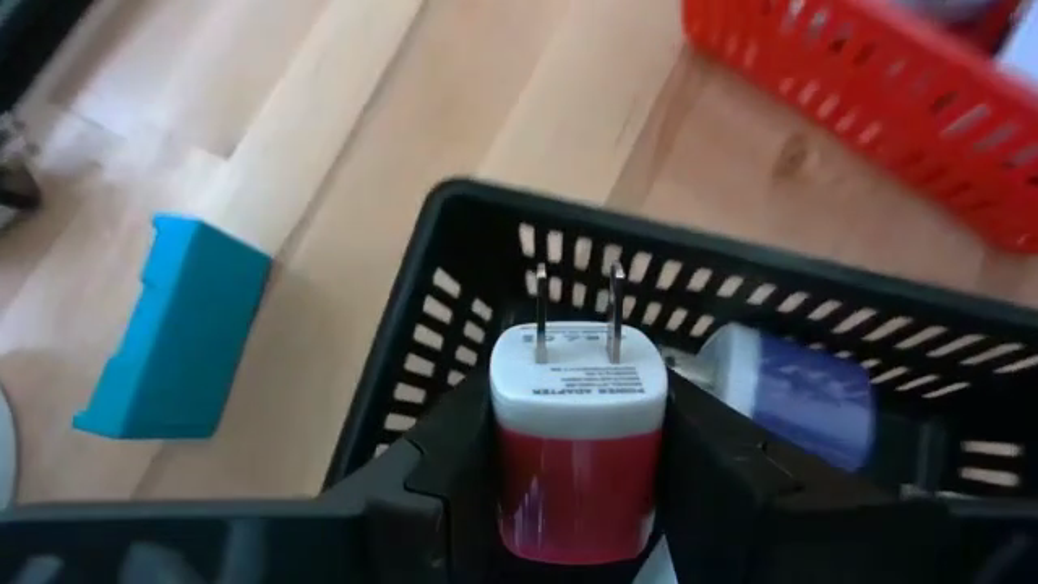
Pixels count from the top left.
(1) Say the depth of the power adapter. Give it in inches. Format: JSON
Solution: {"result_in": 3.1}
(2) Would the blue block make it through a 0.8 inches-wide passage? Format: JSON
Solution: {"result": false}
(3) I'm curious how long the blue block is. Give it in inches. Format: JSON
Solution: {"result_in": 2.4}
(4) What's the depth to the black tray, in inches? Format: JSON
Solution: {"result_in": 4.4}
(5) How far are the blue block located at [171, 331] and the black tray located at [651, 244] from each other, in inches? Format: JSON
Solution: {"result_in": 5.2}
(6) What depth does the camera see the blue block at, in inches? Format: JSON
Solution: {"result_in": 5.7}
